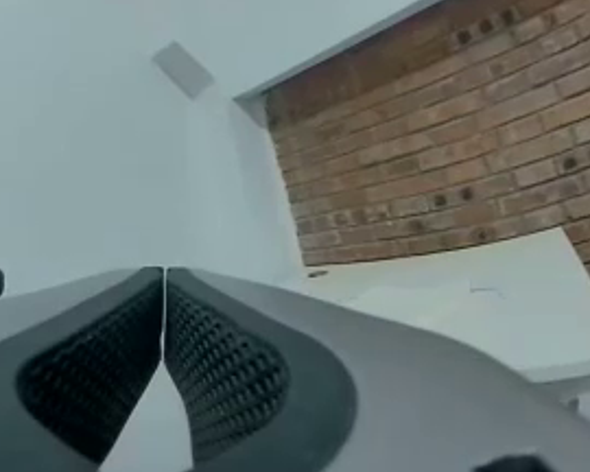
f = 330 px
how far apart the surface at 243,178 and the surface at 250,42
48.8 centimetres
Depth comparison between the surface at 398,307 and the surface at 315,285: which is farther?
The surface at 315,285
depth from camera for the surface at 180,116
112.3 centimetres
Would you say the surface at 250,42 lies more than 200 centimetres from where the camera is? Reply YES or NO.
NO
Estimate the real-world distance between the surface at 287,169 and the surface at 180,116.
45.8 centimetres
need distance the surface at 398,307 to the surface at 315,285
33.8 centimetres
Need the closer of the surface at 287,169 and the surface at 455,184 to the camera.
The surface at 455,184
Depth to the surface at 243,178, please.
113.2 centimetres
